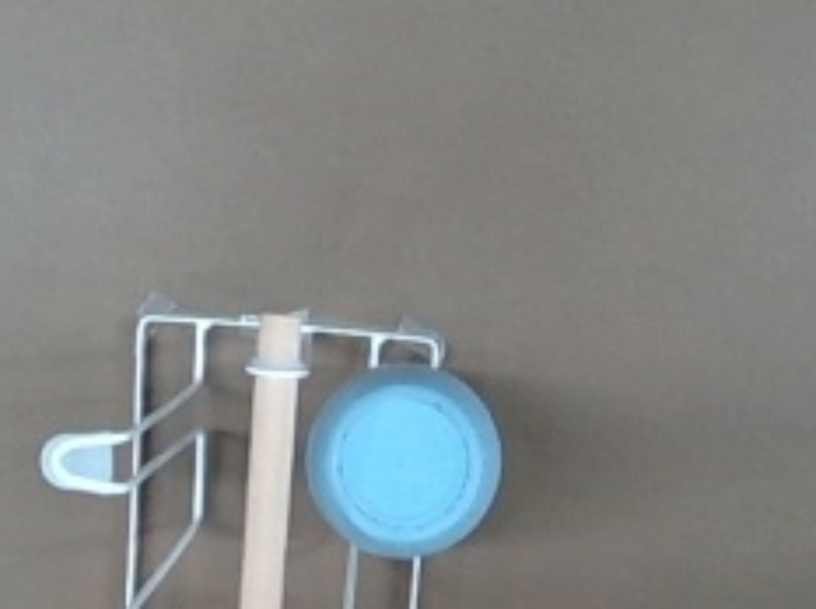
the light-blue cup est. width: 6.5cm
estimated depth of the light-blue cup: 45.4cm
